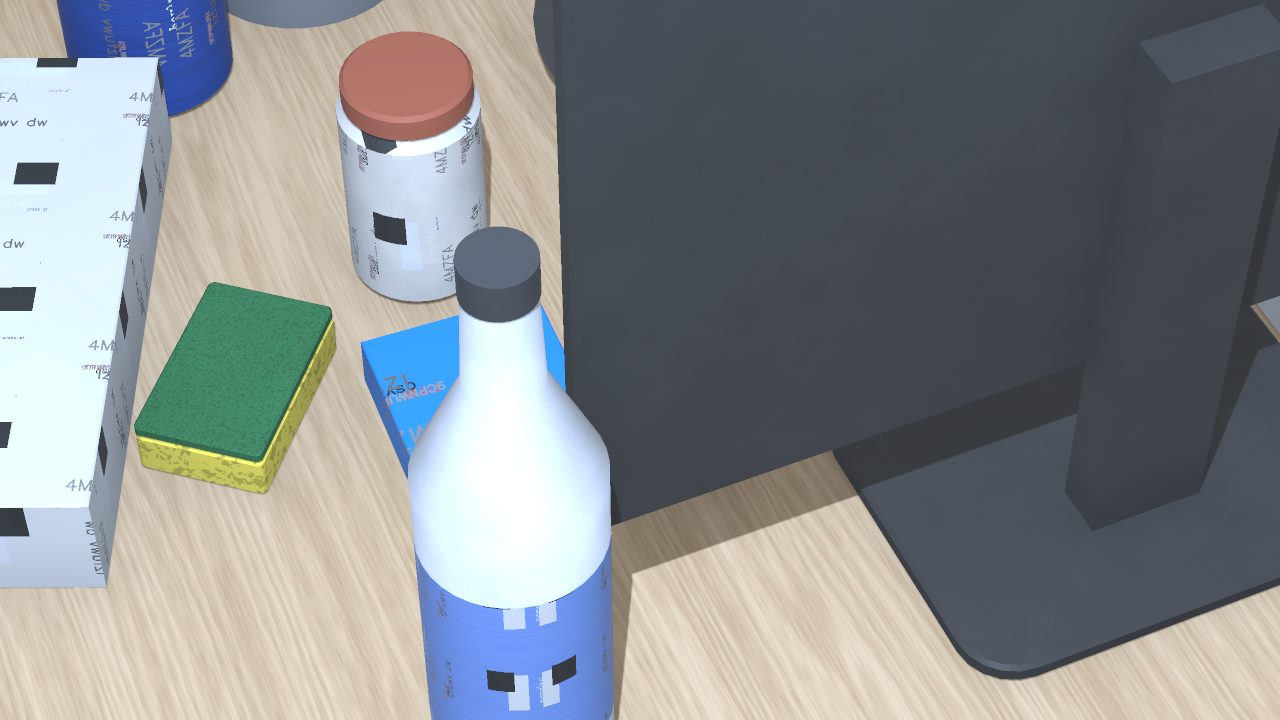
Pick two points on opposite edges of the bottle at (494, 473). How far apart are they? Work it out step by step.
Physical size ≈ 7.5 cm
Edge pixels: (408, 476), (609, 471)
Apparent size = √((609 − 408)² + (476 − 471)²) = 201 px
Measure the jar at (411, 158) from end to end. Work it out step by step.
Physical size ≈ 13.1 cm
Edge pixels: (402, 32), (422, 300)
Apparent size = √((422 − 402)² + (300 − 32)²) = 269 px
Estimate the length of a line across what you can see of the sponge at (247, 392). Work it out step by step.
Physical size ≈ 6.7 cm
Edge pixels: (171, 355), (302, 418)
Apparent size = √((302 − 171)² + (418 − 355)²) = 145 px
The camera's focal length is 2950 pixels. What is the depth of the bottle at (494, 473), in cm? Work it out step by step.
Distance from the camera = focal length × physical size ÷ apparent size = 2950 × 7.5 ÷ 201 = 110.1 cm
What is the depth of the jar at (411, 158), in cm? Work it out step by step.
Distance from the camera = focal length × physical size ÷ apparent size = 2950 × 13.1 ÷ 269 = 143.7 cm
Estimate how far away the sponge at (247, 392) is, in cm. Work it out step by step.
Distance from the camera = focal length × physical size ÷ apparent size = 2950 × 6.7 ÷ 145 = 136.3 cm
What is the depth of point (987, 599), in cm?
128.6
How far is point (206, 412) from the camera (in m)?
1.333
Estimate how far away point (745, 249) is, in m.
1.117
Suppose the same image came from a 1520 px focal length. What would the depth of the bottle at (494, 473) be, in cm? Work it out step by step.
Distance from the camera = focal length × physical size ÷ apparent size = 1520 × 7.5 ÷ 201 = 56.7 cm
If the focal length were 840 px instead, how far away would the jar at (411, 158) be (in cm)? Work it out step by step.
Distance from the camera = focal length × physical size ÷ apparent size = 840 × 13.1 ÷ 269 = 40.9 cm
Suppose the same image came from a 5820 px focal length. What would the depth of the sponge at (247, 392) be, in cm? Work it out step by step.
Distance from the camera = focal length × physical size ÷ apparent size = 5820 × 6.7 ÷ 145 = 268.9 cm
